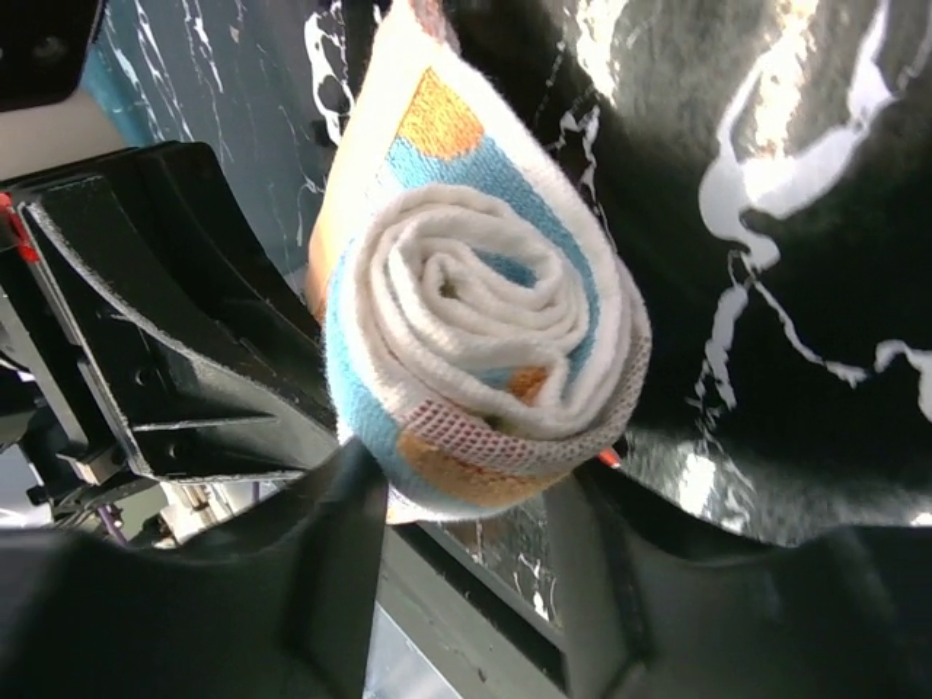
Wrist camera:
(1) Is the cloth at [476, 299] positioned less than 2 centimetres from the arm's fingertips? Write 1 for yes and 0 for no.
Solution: 0
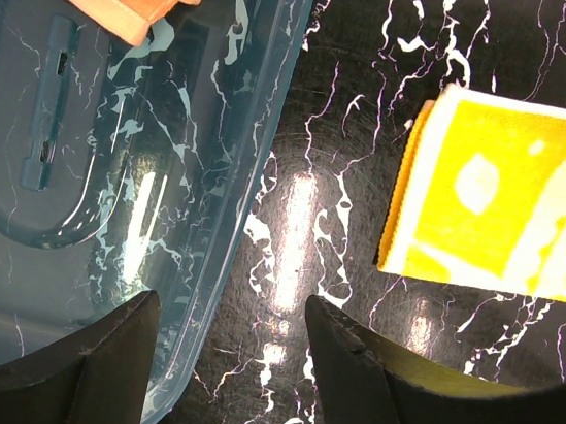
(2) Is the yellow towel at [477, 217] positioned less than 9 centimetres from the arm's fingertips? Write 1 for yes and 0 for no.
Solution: 0
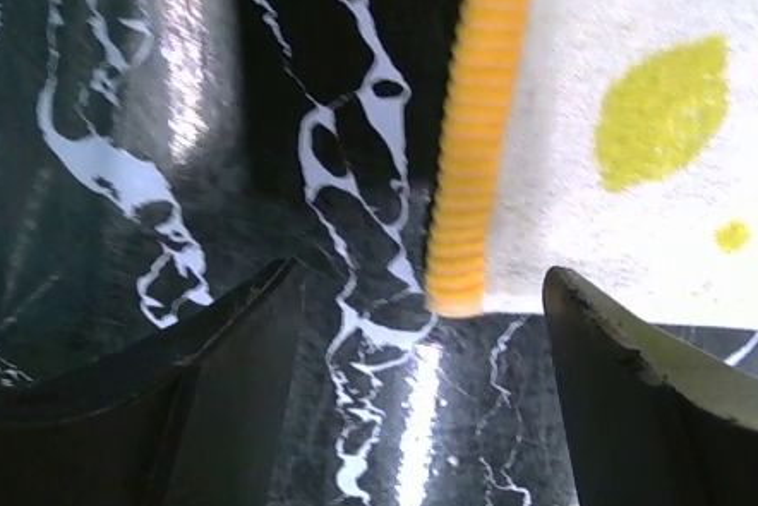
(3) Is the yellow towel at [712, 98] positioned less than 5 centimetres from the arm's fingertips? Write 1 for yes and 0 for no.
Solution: 0
